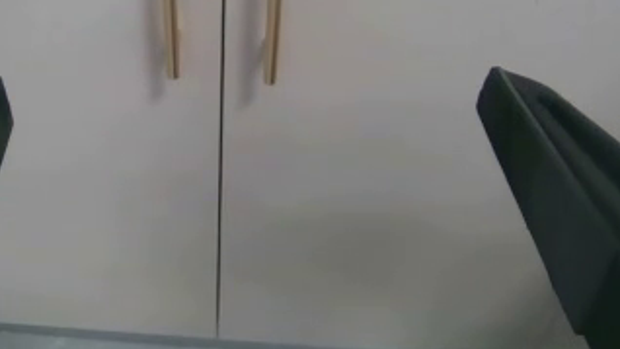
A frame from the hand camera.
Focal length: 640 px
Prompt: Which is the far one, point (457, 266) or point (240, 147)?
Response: point (457, 266)

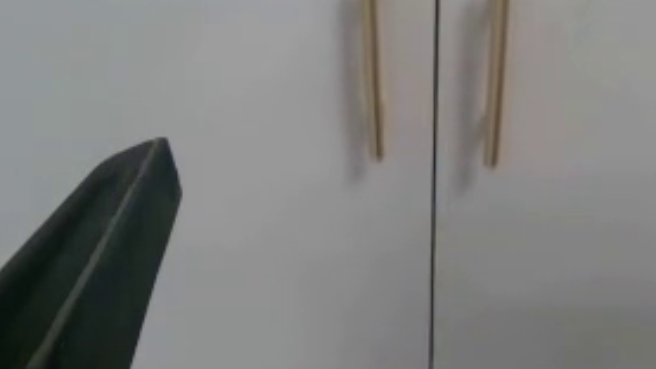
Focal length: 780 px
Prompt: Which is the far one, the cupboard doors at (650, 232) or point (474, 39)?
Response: the cupboard doors at (650, 232)

